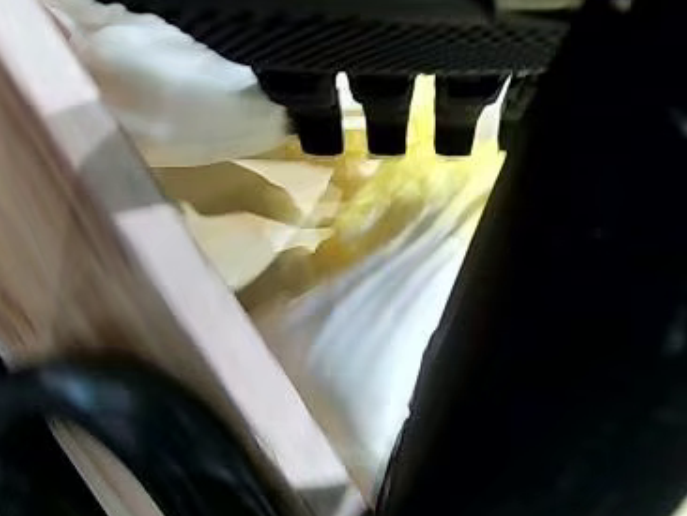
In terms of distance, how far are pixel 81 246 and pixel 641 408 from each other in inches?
4.04

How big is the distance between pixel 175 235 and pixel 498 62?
0.07 meters

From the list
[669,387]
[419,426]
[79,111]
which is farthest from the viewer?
[79,111]

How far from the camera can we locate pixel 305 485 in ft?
0.37

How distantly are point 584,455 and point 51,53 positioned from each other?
114 millimetres

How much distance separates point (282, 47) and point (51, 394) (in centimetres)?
8.7

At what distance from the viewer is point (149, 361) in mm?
119

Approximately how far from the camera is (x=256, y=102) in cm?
15.5

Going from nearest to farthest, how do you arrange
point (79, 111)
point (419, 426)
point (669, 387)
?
1. point (669, 387)
2. point (419, 426)
3. point (79, 111)

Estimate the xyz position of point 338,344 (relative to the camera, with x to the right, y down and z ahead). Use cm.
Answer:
(-0.1, 2.0, 13.7)

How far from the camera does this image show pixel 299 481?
11.3 cm

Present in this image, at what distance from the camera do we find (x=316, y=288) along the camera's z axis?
146mm

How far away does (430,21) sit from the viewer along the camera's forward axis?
2.50 inches

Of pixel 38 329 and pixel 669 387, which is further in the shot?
pixel 38 329

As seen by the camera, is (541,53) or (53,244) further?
(53,244)

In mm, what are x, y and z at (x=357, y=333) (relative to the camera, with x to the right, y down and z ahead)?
(4, 18, 138)

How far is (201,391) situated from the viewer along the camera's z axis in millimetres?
116

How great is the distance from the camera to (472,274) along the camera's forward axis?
2.54 inches

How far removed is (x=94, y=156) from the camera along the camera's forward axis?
113mm

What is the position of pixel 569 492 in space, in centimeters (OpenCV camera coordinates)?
(2.7, 2.8, 6.7)

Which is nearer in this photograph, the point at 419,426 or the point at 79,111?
the point at 419,426

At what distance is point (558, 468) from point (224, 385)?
66mm

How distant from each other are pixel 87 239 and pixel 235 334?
3.4 cm
